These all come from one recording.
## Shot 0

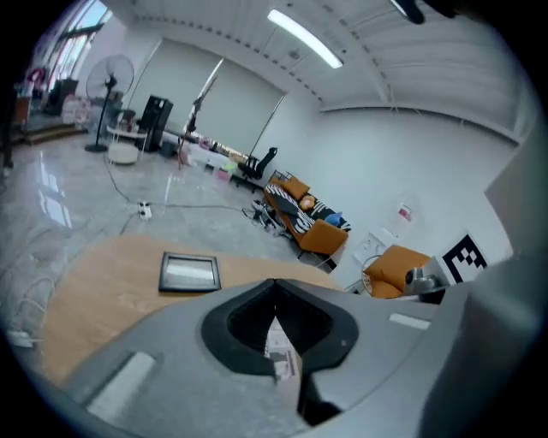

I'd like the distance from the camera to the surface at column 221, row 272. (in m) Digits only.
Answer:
0.34
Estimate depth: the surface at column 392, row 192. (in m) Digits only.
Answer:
1.23
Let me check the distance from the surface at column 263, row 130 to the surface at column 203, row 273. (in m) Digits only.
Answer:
3.57
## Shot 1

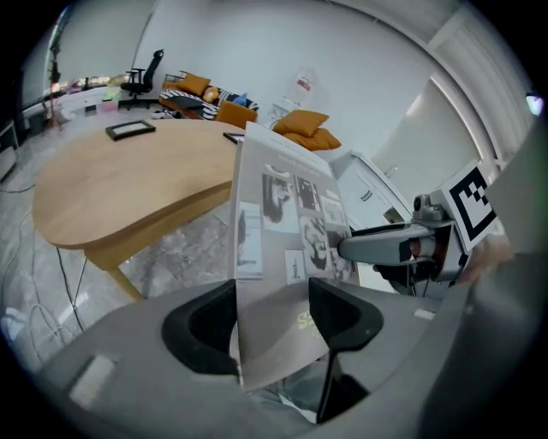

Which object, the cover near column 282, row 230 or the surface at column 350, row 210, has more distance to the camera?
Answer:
surface at column 350, row 210
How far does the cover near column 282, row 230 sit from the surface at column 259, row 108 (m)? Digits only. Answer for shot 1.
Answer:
2.12
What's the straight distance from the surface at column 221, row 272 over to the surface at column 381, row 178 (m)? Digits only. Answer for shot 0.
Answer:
1.99
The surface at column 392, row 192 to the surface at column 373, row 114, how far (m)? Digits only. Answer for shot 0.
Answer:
1.59
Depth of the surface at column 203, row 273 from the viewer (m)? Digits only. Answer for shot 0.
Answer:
0.30
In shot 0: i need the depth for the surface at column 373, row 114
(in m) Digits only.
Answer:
1.56
